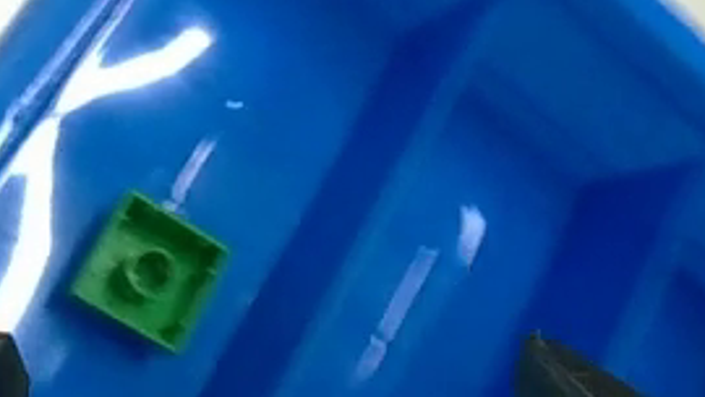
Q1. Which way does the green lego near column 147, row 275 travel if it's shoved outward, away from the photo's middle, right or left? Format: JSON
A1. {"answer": "left"}

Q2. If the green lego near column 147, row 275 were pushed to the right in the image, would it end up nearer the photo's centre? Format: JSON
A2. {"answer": "yes"}

